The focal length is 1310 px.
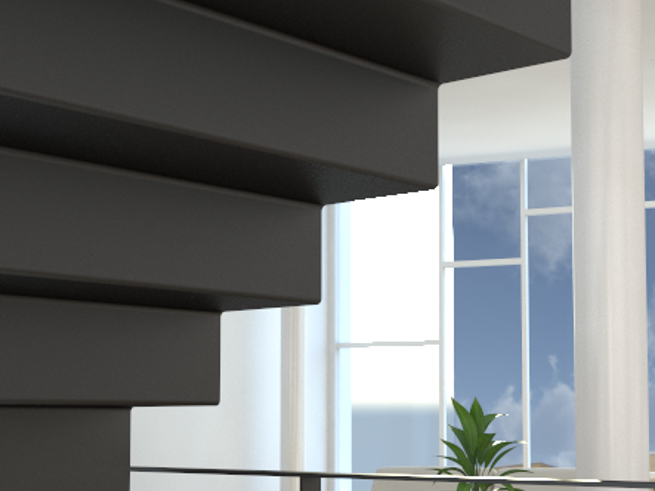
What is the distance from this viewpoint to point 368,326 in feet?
27.8

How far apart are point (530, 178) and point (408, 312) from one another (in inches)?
45.3

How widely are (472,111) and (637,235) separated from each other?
4.31 meters

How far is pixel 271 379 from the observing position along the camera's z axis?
7804mm

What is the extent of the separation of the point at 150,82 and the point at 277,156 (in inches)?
9.5

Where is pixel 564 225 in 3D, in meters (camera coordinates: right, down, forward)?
(1.45, -0.12, 7.97)

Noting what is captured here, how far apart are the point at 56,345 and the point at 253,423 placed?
556 centimetres

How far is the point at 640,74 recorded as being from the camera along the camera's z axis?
2688mm

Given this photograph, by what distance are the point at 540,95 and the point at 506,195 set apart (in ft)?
5.57

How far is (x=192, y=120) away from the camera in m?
1.68

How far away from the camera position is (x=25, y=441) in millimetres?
2320

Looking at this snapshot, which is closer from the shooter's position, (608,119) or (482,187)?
(608,119)

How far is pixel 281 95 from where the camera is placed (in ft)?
5.92

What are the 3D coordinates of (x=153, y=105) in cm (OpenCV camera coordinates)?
(-21, -17, 163)

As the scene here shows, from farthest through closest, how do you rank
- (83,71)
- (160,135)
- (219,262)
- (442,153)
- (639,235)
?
(442,153)
(639,235)
(219,262)
(160,135)
(83,71)

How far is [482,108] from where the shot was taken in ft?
22.3

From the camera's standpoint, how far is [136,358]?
2207mm

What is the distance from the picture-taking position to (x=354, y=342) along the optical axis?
27.8 feet

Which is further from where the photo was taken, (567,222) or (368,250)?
(368,250)

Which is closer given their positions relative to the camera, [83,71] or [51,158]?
[83,71]

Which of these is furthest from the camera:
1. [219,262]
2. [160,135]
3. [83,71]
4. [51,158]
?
[219,262]

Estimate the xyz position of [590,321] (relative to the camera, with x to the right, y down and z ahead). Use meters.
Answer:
(0.53, 0.15, 2.60)

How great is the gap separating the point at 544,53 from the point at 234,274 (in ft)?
1.91
